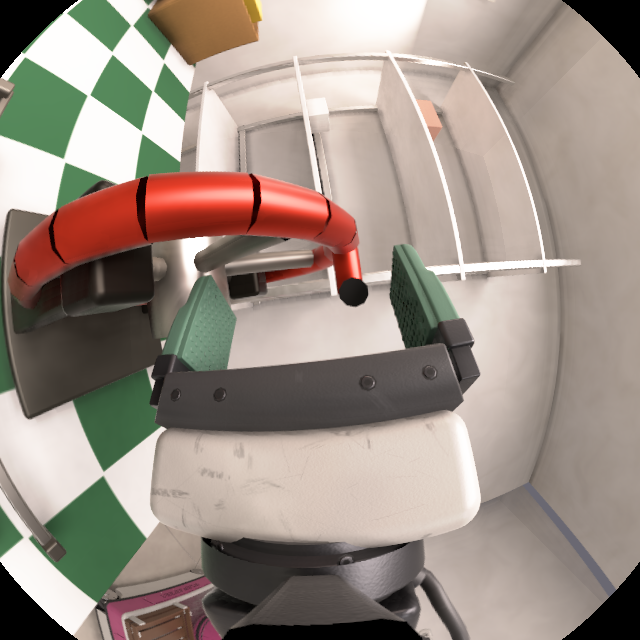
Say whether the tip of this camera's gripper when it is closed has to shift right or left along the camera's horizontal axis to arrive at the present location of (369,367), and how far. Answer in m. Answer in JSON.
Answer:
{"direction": "right", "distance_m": 0.022}

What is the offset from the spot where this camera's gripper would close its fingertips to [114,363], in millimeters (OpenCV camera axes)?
(-219, 67, 67)

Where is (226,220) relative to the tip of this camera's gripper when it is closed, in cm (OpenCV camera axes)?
(-1.9, -1.0, -6.7)

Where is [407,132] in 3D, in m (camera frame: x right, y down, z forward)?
(0.392, -0.841, 0.805)

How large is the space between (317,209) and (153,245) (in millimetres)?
119

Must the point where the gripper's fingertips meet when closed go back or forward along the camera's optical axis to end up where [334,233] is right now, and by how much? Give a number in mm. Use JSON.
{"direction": "back", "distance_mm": 30}

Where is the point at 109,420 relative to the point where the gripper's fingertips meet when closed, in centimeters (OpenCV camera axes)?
(-23.5, 13.5, 5.7)

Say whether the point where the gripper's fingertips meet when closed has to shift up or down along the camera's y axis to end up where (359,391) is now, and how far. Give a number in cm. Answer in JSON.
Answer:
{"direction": "down", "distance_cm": 3.8}

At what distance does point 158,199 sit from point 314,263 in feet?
0.553

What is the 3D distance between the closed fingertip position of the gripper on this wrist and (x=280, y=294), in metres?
0.651

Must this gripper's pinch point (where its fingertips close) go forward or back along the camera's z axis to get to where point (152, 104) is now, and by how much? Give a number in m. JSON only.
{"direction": "forward", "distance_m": 0.107}

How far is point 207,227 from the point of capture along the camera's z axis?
0.202 ft

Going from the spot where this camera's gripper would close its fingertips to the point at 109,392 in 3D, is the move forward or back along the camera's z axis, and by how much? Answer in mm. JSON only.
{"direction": "forward", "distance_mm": 68}

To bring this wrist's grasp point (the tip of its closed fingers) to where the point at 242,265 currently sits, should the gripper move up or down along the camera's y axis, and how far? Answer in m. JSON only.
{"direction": "up", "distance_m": 0.023}

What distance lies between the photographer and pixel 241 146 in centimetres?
113.8

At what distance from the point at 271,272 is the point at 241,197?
0.655 feet

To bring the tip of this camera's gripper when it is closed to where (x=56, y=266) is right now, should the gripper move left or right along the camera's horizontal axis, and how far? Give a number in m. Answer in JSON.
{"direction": "left", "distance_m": 0.076}

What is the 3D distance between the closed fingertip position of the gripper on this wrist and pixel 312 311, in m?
1.108

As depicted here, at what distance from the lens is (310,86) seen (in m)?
1.073

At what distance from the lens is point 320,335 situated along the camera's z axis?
124.7 centimetres
